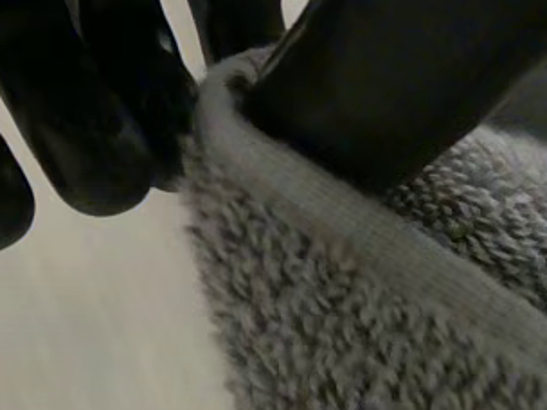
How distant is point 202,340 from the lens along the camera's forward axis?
0.512m

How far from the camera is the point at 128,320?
498 mm

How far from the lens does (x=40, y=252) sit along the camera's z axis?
0.491 meters

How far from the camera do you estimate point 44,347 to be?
1.565 feet

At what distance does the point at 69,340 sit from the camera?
0.483 metres

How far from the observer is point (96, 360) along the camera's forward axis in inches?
19.12
